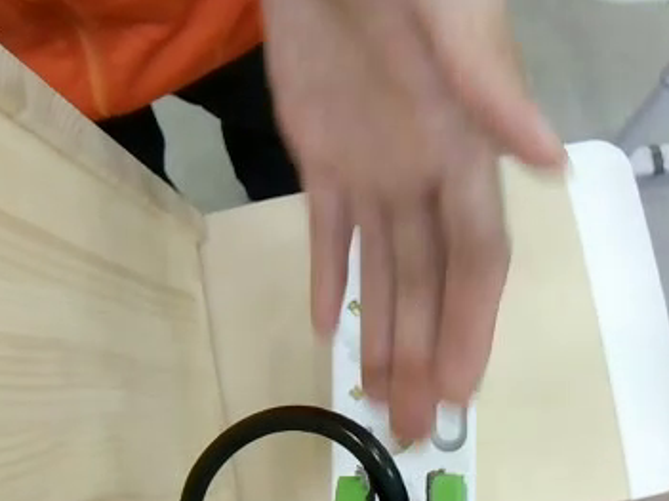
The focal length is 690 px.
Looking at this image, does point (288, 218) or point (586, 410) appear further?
point (288, 218)

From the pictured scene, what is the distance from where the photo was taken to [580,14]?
1.452 m

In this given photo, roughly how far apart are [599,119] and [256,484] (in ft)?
4.166

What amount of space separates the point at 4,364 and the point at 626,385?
0.992 feet

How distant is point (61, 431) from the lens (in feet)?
0.623

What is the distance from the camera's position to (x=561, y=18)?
4.771ft

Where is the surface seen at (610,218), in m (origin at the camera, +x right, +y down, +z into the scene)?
(0.152, -0.020, 0.362)

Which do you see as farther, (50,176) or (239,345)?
(239,345)

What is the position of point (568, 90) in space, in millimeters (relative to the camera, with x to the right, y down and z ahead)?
(498, -356, 1411)

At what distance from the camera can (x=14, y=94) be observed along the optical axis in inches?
7.65

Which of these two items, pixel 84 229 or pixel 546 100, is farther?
pixel 546 100

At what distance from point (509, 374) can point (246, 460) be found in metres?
0.148

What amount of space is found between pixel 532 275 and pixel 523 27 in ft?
4.101

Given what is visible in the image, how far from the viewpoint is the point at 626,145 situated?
3.738 ft

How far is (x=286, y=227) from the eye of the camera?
38.3 cm

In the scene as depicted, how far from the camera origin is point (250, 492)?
351 mm

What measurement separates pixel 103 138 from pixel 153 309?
77 mm

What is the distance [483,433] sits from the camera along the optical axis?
0.348 m

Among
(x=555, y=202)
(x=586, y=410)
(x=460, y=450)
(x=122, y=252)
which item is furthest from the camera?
(x=555, y=202)

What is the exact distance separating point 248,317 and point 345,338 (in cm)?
7.1

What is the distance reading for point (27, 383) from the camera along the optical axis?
6.97 inches

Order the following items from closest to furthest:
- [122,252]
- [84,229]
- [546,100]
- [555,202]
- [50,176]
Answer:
[50,176] → [84,229] → [122,252] → [555,202] → [546,100]

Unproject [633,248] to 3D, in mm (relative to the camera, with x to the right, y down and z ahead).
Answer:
(164, -4, 357)
